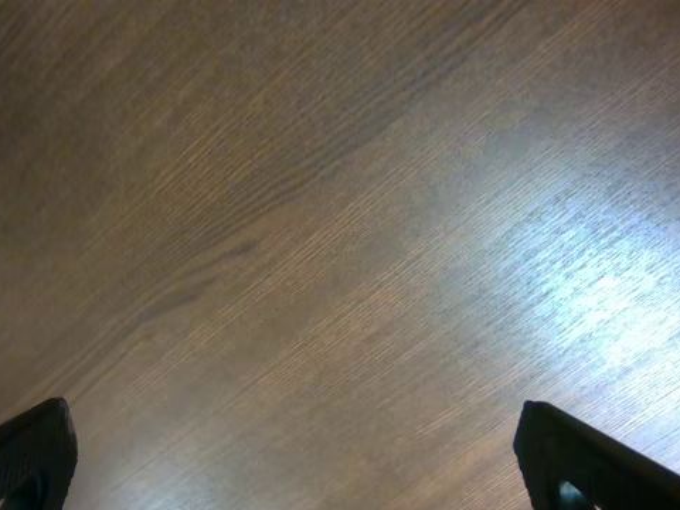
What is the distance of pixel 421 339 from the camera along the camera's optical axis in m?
0.319

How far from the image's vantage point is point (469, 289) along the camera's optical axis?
0.311 metres

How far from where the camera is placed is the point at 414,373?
32.6cm

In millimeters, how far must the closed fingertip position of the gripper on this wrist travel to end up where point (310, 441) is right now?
263

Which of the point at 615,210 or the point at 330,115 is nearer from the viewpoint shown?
the point at 330,115

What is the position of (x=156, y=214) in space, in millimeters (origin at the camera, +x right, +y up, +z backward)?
(-116, 26, -281)

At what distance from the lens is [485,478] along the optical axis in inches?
13.99

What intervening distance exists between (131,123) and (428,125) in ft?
0.584

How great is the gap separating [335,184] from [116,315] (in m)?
0.170

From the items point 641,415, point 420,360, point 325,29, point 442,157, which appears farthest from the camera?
point 641,415

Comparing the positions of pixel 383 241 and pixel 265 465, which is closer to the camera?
pixel 383 241

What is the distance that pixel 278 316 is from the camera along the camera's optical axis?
30.6cm

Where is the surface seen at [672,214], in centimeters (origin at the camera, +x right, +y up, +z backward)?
(20.7, 2.5, -30.6)

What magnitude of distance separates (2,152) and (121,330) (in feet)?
0.442

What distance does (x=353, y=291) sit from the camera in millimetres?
305

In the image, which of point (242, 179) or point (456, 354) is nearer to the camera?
point (242, 179)

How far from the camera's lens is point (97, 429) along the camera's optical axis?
1.057 feet

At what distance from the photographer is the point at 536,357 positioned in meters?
0.328

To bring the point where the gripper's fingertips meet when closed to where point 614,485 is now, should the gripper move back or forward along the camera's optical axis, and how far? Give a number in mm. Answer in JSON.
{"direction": "back", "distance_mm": 23}

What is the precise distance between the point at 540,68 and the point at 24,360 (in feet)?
1.258

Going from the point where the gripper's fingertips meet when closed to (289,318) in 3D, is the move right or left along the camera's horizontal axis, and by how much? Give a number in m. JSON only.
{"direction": "left", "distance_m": 0.025}

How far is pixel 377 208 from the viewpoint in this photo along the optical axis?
0.954ft

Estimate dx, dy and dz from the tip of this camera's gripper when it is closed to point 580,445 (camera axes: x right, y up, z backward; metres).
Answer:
(0.048, 0.003, 0.016)

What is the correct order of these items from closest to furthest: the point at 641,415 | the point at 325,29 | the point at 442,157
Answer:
the point at 325,29 < the point at 442,157 < the point at 641,415

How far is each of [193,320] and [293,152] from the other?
13.1cm

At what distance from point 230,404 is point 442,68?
26.0 cm

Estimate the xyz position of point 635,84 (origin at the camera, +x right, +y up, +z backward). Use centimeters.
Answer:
(17.1, 9.9, -28.1)
